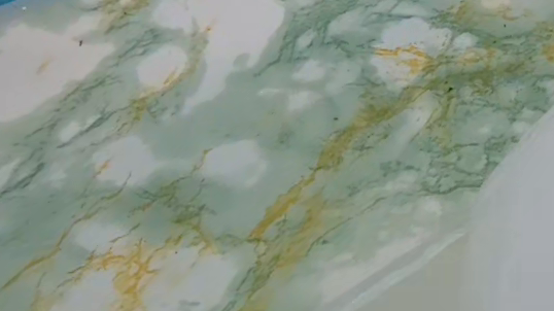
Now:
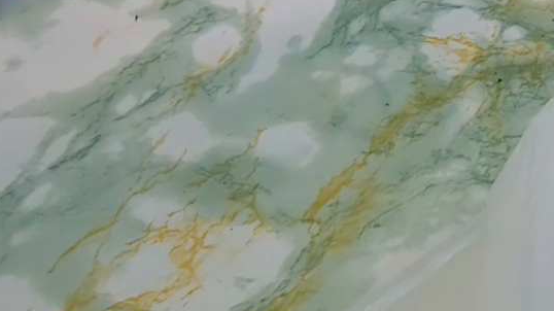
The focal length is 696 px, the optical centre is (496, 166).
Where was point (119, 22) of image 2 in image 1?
[64, 48]
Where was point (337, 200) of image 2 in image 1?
[284, 217]
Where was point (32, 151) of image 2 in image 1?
out of view
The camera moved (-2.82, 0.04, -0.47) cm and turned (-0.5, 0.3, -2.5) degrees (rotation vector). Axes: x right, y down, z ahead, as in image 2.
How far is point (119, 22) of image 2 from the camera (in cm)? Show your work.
Match in image 1: (64, 48)
Lens distortion: small, but non-square pixels can throw off triangulation
Estimated depth ≈ 38.9 cm
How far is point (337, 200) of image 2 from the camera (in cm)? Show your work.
Match in image 1: (284, 217)
Lens distortion: small
Without the rotation = (284, 217) rotated by (0.5, -0.3, 2.5) degrees = (278, 202)
Shift in x = 278 − 337 = -59 px
Pixels from centre = 278 − 496 = -218 px
Depth = (focal length × move right − pixels from centre × move ahead) / shift = (696 × (-2.82) − (-218) × (-0.47)) / (-59) = (-1962.72 − 102.46) / (-59) = -2065.18 / (-59) = 35.0 cm
